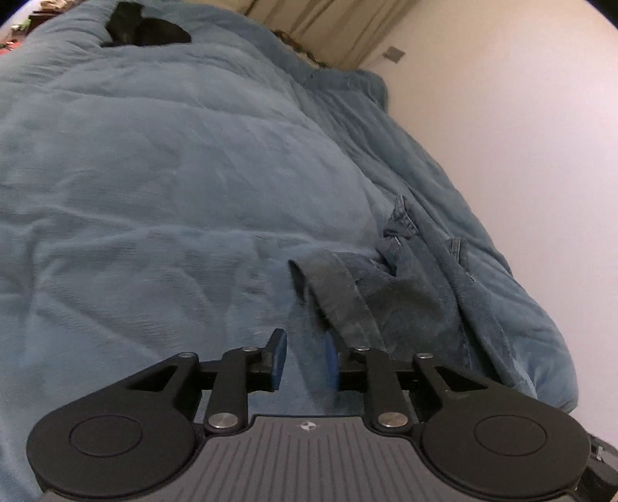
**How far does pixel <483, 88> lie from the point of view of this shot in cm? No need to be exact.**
Its depth is about 88 cm.

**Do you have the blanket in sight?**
yes

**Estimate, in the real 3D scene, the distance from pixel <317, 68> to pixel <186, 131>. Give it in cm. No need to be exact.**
Best guess: 138 cm.

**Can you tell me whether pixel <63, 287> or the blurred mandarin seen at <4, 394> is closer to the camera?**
This image doesn't seem to have a blurred mandarin in it.

